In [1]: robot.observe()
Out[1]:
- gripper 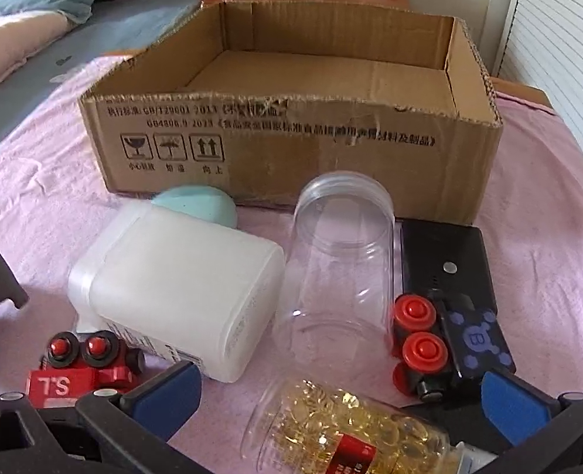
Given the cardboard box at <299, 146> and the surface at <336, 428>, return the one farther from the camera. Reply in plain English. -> Depth comparison of the cardboard box at <299, 146> and the surface at <336, 428>: the farther is the cardboard box at <299, 146>.
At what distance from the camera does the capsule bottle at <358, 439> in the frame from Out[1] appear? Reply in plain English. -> The capsule bottle at <358, 439> in the frame from Out[1] sits 13.1 cm from the camera.
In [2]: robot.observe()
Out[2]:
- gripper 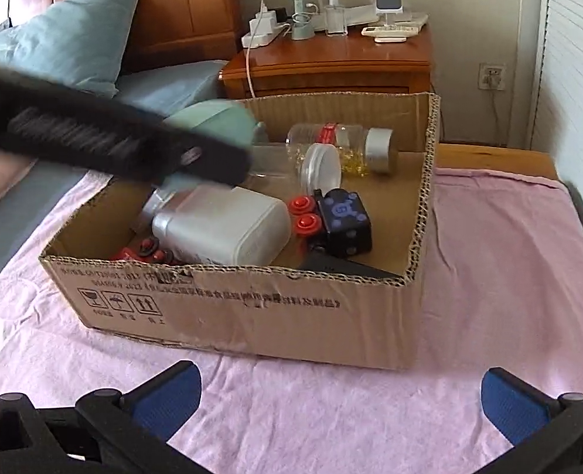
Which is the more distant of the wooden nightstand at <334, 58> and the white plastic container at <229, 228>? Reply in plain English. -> Comparing the white plastic container at <229, 228> and the wooden nightstand at <334, 58>, the more distant object is the wooden nightstand.
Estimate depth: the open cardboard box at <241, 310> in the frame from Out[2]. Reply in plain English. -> The open cardboard box at <241, 310> in the frame from Out[2] is at a depth of 23.7 cm.
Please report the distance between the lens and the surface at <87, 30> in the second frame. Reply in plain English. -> Judging by eye, the surface at <87, 30> in the second frame is 95.9 cm from the camera.
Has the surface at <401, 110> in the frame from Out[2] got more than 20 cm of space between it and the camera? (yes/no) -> Yes
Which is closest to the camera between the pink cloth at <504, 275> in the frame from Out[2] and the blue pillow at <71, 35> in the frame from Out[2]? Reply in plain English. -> Looking at the pink cloth at <504, 275> in the frame from Out[2] and the blue pillow at <71, 35> in the frame from Out[2], the camera sits closer to the pink cloth.
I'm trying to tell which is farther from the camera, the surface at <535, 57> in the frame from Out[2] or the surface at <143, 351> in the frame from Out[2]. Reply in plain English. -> Comparing how far the surface at <535, 57> in the frame from Out[2] and the surface at <143, 351> in the frame from Out[2] are from the camera, the farther is the surface at <535, 57> in the frame from Out[2].
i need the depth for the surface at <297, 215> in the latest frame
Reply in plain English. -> The surface at <297, 215> in the latest frame has a depth from the camera of 30.4 cm.
